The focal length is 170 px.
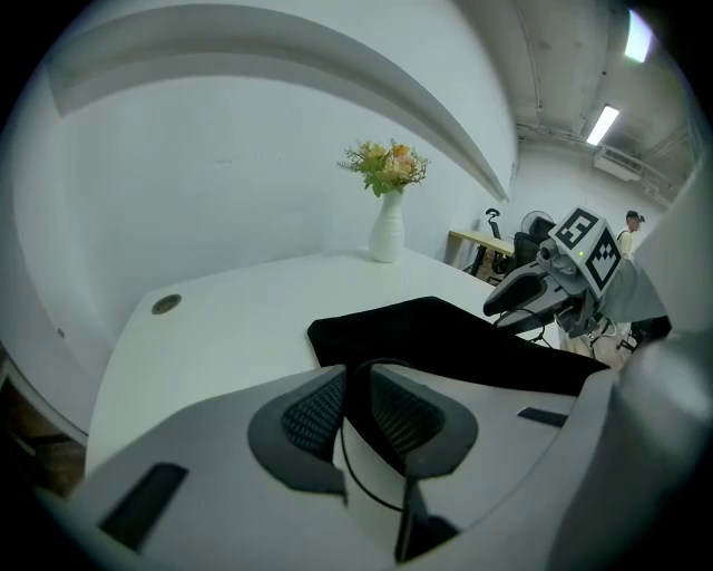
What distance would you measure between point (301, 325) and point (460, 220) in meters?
1.892

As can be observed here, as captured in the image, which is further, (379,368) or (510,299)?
(510,299)

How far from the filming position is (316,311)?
0.263 meters

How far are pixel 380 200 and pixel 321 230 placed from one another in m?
0.352

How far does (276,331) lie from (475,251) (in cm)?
317.2

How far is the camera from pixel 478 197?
168.5 cm

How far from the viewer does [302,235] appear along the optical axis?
620 millimetres

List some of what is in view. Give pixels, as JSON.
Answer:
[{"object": "thin black drawstring", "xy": [348, 470]}]

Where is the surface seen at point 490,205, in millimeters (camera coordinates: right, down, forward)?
(2206, -1284, 2195)

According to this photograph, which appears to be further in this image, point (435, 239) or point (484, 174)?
point (484, 174)

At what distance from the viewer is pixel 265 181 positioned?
0.453 metres

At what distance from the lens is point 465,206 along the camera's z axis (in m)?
1.500

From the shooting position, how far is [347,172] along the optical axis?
0.611 metres

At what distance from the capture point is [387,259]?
0.457m

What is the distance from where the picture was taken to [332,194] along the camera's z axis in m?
0.620

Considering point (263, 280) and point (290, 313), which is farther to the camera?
point (263, 280)

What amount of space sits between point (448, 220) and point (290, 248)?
4.526 ft

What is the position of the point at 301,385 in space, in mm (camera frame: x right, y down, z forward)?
(-29, 52, 77)
